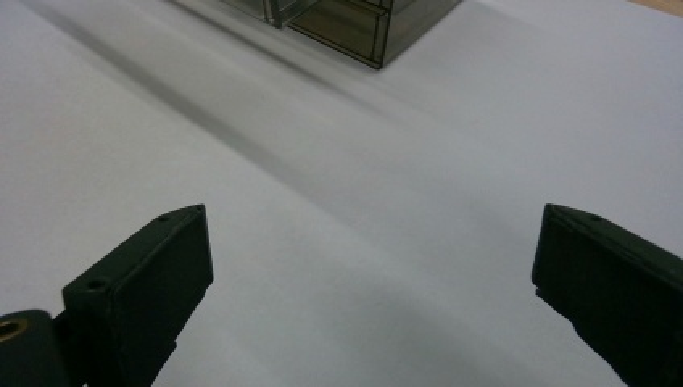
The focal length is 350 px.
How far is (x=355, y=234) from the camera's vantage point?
0.15 metres

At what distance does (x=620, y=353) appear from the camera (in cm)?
6.9

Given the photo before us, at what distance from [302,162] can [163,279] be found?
0.11m

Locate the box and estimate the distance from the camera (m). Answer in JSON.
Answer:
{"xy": [363, 24], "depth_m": 0.207}

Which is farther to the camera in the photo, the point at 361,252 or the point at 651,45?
the point at 651,45

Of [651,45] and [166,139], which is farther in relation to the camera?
[651,45]

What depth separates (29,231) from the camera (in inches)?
5.83

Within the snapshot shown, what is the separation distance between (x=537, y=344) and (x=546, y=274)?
62 mm

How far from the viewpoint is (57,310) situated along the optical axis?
0.13 metres

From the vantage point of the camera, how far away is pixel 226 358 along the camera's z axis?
0.12 metres

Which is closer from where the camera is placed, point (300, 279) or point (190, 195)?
point (300, 279)

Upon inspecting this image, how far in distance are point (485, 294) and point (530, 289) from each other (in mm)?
20

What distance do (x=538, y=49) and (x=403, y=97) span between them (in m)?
0.12

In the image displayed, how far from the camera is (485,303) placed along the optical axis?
13.9 centimetres

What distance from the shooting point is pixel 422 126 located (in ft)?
0.64

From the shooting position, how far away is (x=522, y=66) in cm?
23.4

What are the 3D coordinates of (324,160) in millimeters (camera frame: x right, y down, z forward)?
(-8, -17, 178)

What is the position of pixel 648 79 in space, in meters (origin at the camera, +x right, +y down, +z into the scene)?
(0.205, -0.076, 0.232)
